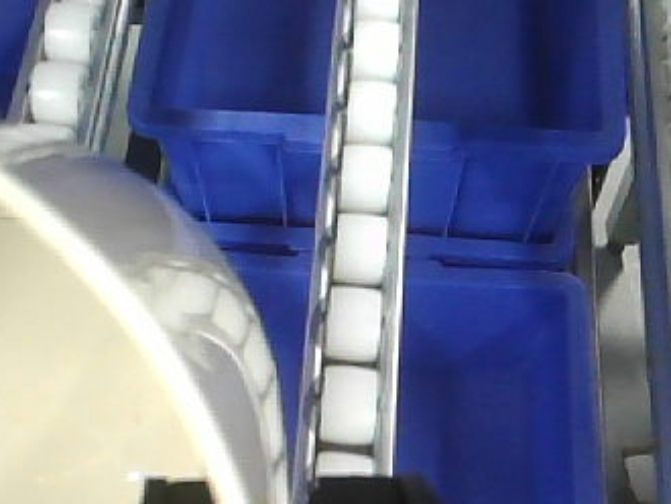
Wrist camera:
how far is point [507, 7] from point [179, 5] in real life
In cm, please. Answer: 30.8 cm or so.
Between point [179, 5] and point [397, 37], what's closest to the camera? Answer: Point [397, 37], by the look of it.
how far between point [3, 423] and point [137, 458]
In cm, please. Answer: They're about 2.5 cm apart.
Which has the larger depth value, point [257, 137] or point [507, 7]? Answer: Point [507, 7] is further.
Depth order question: does point [3, 423] come after point [425, 313] going away from the camera? Answer: no
Please tell me the depth of point [137, 458] as seen from the camera. In cm, please. Answer: Depth: 16.5 cm.
